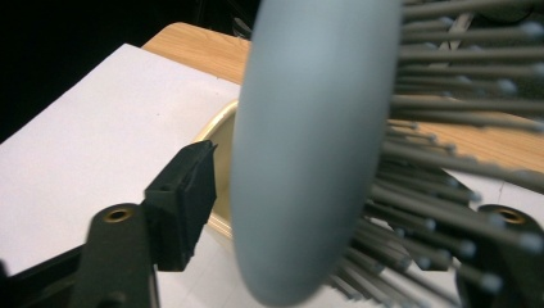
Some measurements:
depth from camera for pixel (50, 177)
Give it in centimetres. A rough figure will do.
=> ~31 centimetres
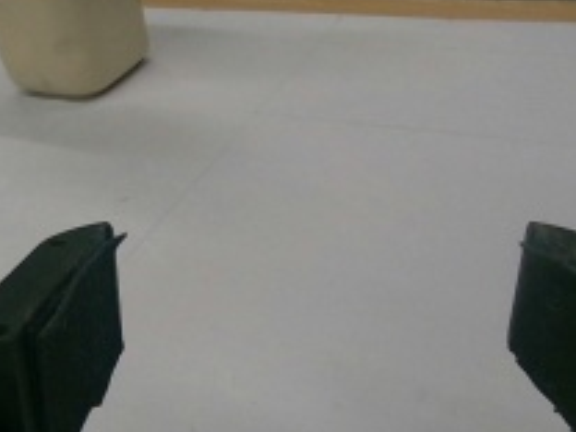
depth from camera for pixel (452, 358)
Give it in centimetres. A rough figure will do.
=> ~20 centimetres
